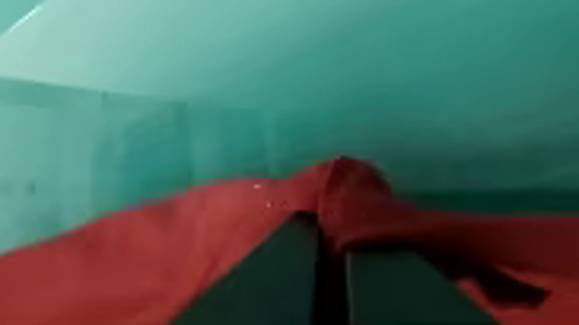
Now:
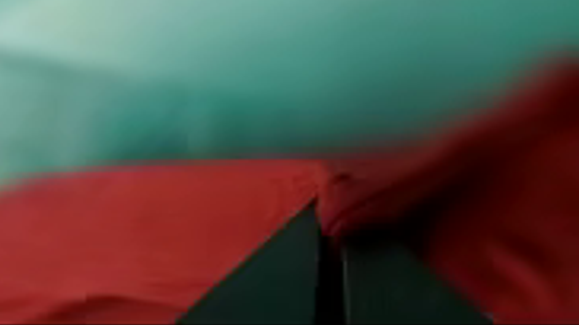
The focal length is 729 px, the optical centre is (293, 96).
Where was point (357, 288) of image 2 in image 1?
on the gripper
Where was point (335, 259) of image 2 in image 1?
on the gripper
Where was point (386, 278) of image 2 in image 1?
on the gripper
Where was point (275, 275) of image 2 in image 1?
on the gripper
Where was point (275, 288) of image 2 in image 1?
on the gripper
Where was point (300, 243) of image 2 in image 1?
on the gripper
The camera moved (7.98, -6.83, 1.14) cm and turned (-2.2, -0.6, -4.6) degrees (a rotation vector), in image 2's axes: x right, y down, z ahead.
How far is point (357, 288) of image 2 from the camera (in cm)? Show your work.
Match in image 1: it moves with the camera, so can't triangulate
Depth: about 11.5 cm
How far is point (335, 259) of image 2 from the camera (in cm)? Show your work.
Match in image 1: it moves with the camera, so can't triangulate
Depth: about 13.8 cm
